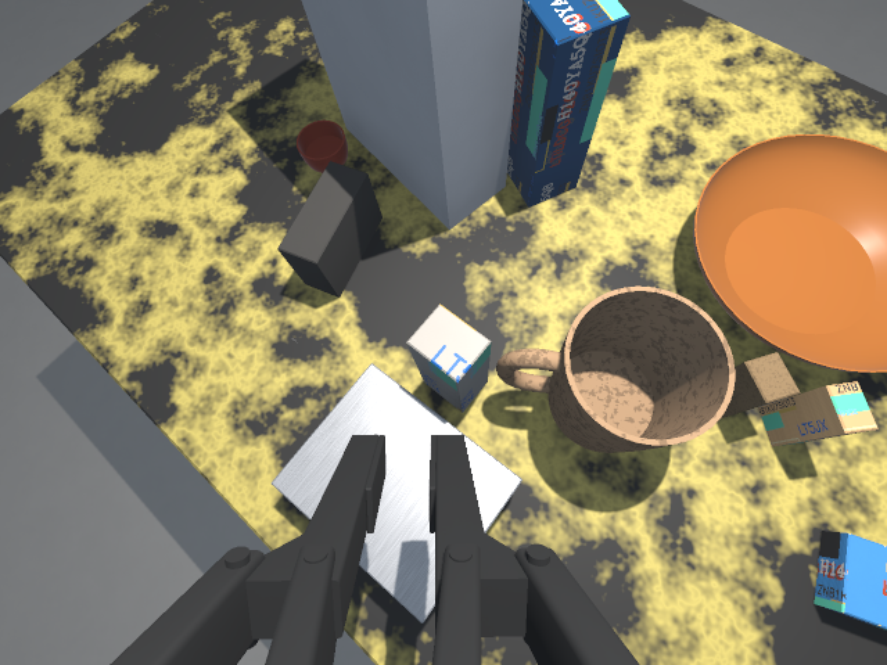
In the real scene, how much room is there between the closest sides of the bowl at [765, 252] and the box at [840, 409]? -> 0.5 inches
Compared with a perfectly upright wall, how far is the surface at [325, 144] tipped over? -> 89 deg
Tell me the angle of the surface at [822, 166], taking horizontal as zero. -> 46 deg
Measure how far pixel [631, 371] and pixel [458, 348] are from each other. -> 5.1 inches
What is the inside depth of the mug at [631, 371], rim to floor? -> 3.2 inches
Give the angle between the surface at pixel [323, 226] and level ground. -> 0 deg
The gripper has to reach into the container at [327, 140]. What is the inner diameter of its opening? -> 1.3 inches
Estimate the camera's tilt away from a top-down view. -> 20 deg
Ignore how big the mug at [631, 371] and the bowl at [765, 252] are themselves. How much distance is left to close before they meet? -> 1.6 inches
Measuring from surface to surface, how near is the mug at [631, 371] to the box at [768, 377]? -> 1.0 inches
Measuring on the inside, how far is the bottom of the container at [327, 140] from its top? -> 0.5 inches
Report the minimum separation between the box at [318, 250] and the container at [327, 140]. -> 1.3 inches
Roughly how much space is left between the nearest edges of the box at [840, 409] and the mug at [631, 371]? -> 2.1 inches
